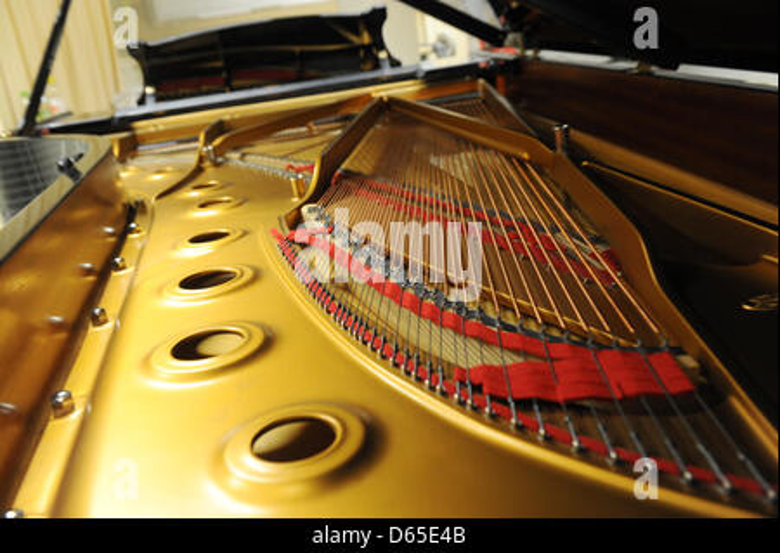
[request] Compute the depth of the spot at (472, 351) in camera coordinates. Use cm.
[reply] approximately 88.2 centimeters
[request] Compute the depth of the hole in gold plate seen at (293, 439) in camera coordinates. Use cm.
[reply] approximately 78.9 centimeters
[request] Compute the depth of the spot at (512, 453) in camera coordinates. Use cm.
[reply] approximately 71.8 centimeters
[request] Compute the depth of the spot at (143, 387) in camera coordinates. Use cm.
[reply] approximately 83.9 centimeters
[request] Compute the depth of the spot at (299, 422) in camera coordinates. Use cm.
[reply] approximately 79.1 centimeters
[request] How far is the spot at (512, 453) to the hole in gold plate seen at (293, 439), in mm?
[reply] approximately 197 millimeters
